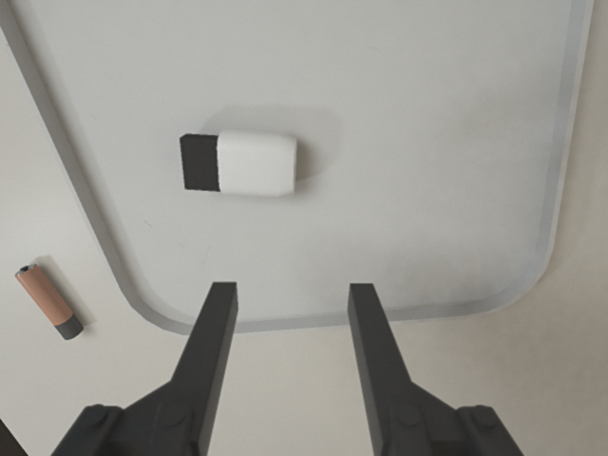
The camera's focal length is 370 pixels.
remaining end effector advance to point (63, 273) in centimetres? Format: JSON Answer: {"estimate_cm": 6.9}
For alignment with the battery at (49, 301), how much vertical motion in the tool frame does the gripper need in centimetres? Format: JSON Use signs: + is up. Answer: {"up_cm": -4.8}
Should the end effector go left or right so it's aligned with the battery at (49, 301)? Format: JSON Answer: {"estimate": "left"}
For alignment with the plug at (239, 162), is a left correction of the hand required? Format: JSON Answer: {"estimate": true}
